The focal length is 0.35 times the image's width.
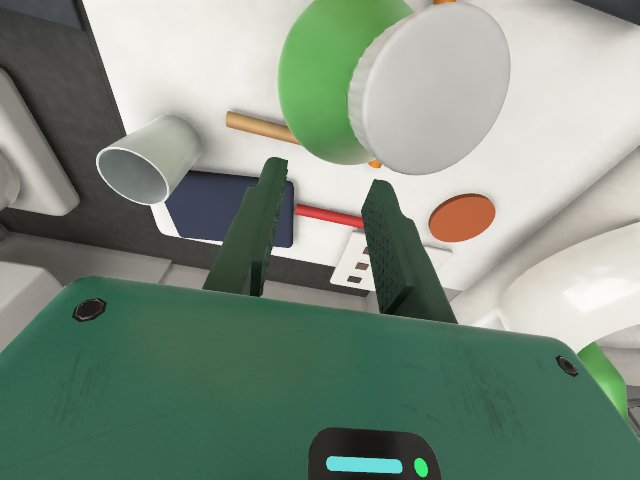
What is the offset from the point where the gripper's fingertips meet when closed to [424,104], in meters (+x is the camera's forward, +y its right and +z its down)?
(-0.090, 0.018, 0.008)

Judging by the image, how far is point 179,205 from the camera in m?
0.335

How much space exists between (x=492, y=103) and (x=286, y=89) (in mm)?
85

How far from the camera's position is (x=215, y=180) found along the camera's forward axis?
305 mm

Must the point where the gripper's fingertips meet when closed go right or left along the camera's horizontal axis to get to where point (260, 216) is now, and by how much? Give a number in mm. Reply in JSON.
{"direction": "left", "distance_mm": 25}

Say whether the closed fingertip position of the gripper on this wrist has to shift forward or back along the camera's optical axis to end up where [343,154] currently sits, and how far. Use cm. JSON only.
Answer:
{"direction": "back", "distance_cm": 2.8}

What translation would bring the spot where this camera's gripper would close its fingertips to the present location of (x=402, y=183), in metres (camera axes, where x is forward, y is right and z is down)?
(0.172, 0.102, -0.037)

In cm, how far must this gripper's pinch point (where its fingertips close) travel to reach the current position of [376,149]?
8.8

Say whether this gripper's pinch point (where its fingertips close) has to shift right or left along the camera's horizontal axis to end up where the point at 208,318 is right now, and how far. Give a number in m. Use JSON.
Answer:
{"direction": "left", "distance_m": 0.024}

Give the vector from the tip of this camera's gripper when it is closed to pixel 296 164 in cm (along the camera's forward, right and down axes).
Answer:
(16.1, -3.3, -5.8)

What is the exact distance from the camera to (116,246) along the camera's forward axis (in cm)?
175.2

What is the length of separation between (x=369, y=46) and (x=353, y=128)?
1.8cm

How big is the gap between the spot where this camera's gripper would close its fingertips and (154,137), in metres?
0.189

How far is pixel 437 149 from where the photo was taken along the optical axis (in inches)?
2.24

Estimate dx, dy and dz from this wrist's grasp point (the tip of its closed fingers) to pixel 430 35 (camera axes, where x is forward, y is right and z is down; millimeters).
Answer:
(-97, 16, -2)

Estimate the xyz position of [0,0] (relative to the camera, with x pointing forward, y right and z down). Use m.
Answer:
(0.828, -1.086, -0.814)

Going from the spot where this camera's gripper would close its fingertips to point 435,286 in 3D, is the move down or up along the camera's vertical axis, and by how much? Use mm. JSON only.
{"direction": "down", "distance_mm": 51}

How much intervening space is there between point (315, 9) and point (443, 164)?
8.7cm

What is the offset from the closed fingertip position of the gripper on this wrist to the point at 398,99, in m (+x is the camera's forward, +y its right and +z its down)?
(-0.091, 0.012, 0.007)

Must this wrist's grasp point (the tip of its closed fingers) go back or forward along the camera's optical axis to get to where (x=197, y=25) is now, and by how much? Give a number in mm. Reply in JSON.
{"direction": "forward", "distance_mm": 72}
